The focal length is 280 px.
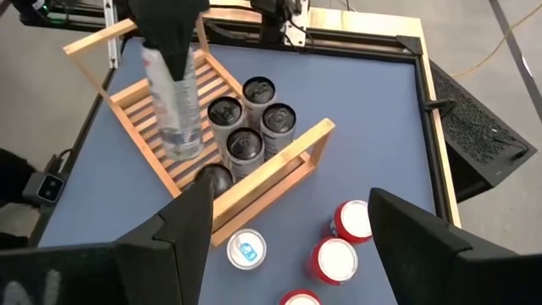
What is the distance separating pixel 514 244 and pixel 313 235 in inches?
52.92

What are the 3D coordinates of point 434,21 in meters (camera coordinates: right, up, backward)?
(1.194, 0.992, -2.033)

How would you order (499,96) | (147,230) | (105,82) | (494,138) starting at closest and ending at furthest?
(147,230) < (105,82) < (494,138) < (499,96)

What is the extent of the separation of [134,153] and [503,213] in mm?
1658

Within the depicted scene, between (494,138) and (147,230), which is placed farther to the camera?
(494,138)

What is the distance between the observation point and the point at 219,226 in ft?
1.616

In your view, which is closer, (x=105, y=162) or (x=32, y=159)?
(x=105, y=162)

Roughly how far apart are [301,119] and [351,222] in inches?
11.18

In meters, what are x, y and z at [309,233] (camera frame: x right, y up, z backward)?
(0.062, -0.146, -0.496)

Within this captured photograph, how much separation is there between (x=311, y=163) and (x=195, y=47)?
17.04 inches

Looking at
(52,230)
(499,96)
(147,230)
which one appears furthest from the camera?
(499,96)

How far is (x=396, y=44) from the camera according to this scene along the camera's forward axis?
699mm

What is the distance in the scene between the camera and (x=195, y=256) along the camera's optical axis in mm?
70

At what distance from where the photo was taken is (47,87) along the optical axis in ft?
5.471

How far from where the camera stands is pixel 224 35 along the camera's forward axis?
26.85 inches

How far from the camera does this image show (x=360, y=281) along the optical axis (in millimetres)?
460

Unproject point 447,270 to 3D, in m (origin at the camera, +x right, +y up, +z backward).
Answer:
(0.044, -0.030, -0.069)

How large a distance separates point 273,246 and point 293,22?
534mm

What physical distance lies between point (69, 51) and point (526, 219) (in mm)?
1881

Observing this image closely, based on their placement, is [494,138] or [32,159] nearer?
[494,138]

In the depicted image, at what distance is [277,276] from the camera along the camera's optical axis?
1.506 ft

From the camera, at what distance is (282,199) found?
1.719 feet

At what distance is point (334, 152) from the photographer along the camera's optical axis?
57.4cm
